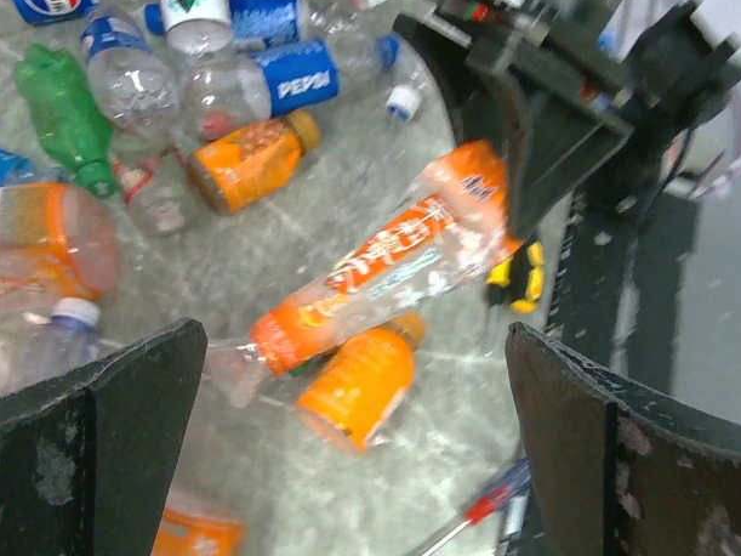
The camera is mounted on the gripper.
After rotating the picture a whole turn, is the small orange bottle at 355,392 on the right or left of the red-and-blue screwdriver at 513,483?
left

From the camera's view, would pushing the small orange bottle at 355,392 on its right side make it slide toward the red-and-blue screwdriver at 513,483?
no

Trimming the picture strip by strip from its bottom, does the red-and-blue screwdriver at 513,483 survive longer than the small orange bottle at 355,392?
no

